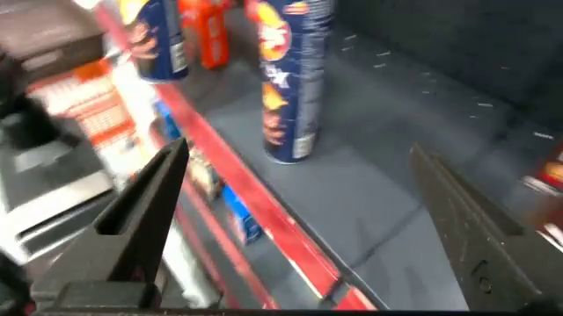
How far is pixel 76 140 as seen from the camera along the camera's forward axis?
0.53m

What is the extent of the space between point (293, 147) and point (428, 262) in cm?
18.2

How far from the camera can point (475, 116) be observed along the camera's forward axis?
0.41 metres

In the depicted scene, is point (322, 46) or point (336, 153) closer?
point (322, 46)

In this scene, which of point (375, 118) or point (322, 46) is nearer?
point (322, 46)

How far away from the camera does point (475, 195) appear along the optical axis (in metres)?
0.09

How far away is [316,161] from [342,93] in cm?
15.0

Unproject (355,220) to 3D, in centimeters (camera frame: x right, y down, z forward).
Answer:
(7.9, 6.7, 31.0)

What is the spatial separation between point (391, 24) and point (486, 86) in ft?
0.53

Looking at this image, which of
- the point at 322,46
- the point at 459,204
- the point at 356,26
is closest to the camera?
the point at 459,204

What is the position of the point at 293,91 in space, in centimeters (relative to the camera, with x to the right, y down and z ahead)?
(1.1, -6.4, 28.0)

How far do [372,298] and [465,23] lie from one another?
1.146 ft

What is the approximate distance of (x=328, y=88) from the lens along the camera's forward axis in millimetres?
467

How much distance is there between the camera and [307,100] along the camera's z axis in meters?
0.29

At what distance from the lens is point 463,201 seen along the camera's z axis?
87 mm

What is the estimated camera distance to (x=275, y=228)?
1.101 ft

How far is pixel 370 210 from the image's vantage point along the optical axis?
0.32 m

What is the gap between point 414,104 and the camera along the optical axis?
43.7 centimetres

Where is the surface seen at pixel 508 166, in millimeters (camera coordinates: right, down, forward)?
(280, 10, 357)

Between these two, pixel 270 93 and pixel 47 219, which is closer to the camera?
pixel 270 93

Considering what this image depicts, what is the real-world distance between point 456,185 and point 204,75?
1.547 ft

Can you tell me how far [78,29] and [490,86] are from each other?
1024mm

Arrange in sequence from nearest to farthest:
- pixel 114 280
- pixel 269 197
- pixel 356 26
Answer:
pixel 114 280 → pixel 269 197 → pixel 356 26
